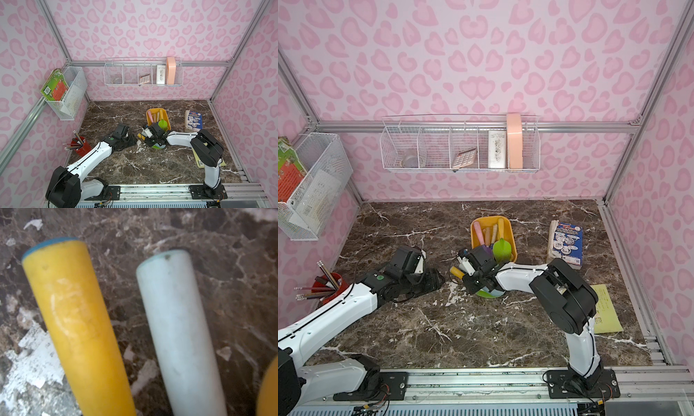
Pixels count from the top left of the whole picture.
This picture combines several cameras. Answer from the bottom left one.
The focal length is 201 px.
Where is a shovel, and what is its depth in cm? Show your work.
Position in the image: (82, 333)
Edge pixels: (66, 377), (122, 359)
Size in pixels = √((122 - 66)² + (377 - 359)²) = 59 px
Actual size ≈ 2.1 cm
Depth = focal length × actual size / size in pixels = 201 × 2.1 / 59 = 7.2 cm
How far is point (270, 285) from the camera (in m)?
0.097
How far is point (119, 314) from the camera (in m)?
0.109
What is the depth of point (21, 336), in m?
0.119
